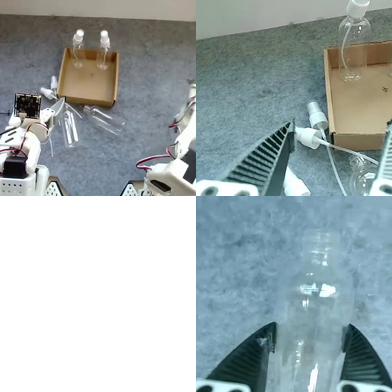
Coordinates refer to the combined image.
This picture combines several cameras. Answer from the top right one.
Measured from the camera, the point at (272, 190) is 9.0 centimeters away.
The z-distance from the camera to the point at (201, 60) is 42.2 centimeters.
The camera depth at the loose spray tops at pixel (317, 118) is 25.6 centimeters.
Of the point at (383, 124) and the point at (285, 9), the one with the larger depth is the point at (285, 9).
The point at (310, 50) sits 38.3 centimeters from the camera.
Comparing the point at (317, 43) and the point at (315, 179), the smaller distance from the camera belongs to the point at (315, 179).
